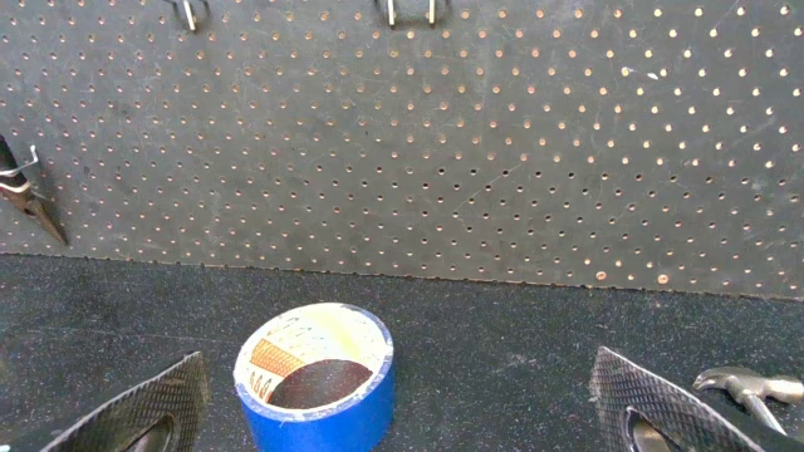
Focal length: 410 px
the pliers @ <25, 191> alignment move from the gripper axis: 34.6cm left, 7.2cm down
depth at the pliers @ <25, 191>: 37.2cm
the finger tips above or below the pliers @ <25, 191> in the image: below
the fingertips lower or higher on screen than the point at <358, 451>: higher
